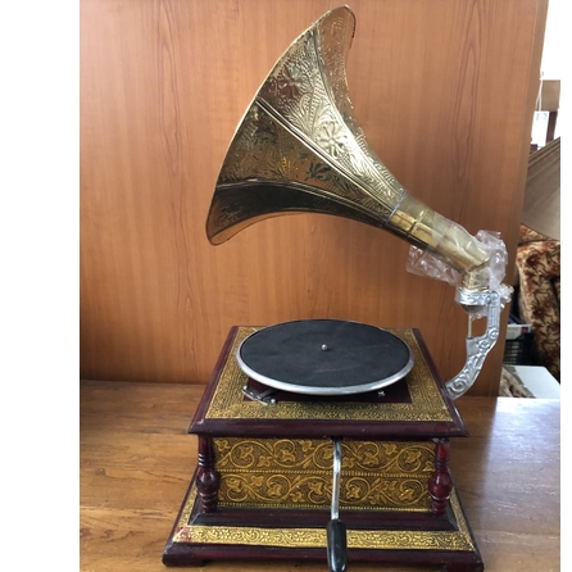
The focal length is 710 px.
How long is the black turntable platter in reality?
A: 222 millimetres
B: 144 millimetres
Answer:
A
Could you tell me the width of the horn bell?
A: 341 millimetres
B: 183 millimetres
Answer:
A
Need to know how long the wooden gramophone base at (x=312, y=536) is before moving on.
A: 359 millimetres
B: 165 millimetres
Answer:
A
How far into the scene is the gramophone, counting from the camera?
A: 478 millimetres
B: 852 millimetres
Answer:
B
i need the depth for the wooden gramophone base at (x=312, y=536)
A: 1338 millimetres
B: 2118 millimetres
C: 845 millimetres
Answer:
C
